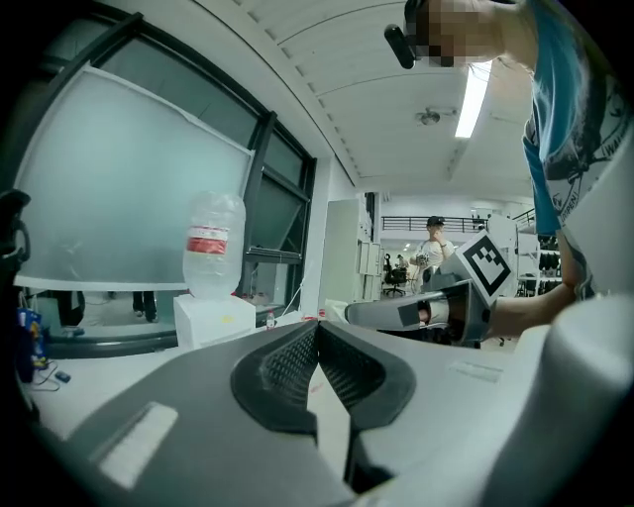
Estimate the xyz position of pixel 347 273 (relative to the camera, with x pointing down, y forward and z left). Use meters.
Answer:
(0.250, 1.654, -0.319)

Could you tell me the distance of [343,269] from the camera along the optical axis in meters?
1.68

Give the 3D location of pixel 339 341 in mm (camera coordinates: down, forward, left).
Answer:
(52, 78, -12)

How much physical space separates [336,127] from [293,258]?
1.89 meters

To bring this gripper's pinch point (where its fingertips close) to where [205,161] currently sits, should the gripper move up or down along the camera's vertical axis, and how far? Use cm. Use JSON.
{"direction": "up", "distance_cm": 70.5}

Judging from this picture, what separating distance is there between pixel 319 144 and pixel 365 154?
3.070ft

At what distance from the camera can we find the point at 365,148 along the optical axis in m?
2.05

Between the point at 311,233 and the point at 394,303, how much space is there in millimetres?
1816

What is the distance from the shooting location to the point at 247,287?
172.0 cm

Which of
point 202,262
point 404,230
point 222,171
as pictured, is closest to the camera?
point 202,262

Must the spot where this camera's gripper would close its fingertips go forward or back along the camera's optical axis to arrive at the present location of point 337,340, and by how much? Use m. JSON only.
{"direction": "back", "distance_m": 0.029}

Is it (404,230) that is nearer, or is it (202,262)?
(202,262)

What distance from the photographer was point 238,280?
608 mm

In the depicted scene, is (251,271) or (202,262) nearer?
(202,262)

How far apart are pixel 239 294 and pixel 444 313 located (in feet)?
4.19

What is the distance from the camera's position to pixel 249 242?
1.19 m

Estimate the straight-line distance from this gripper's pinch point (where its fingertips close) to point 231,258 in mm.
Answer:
573

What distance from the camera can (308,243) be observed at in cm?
191.3

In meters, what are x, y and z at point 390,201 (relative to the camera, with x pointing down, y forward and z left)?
(-2.263, 6.194, -3.240)

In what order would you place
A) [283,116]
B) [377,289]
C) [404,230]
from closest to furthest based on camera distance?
[283,116], [377,289], [404,230]

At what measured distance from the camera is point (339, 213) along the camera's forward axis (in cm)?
178.3

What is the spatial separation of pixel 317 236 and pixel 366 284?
3.424ft

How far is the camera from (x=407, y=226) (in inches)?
235.65

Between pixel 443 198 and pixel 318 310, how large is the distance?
23.081 ft

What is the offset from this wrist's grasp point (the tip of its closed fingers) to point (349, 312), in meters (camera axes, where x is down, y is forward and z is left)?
(0.008, 0.033, -0.023)

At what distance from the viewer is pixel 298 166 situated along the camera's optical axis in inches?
77.44

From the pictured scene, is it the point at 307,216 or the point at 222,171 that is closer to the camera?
the point at 222,171
